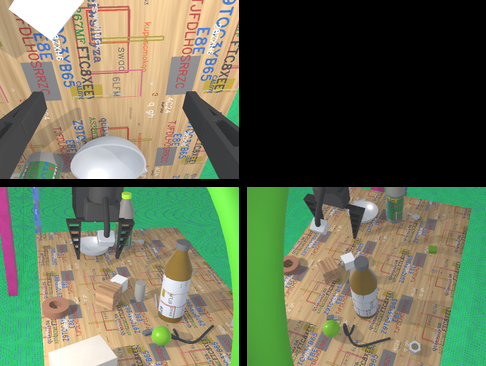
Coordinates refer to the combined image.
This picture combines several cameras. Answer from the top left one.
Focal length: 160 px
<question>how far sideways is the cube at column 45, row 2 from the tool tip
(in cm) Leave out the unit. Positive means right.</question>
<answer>-4.8</answer>
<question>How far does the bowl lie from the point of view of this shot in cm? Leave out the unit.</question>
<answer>26.5</answer>
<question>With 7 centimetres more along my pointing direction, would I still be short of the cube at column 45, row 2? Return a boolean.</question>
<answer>False</answer>
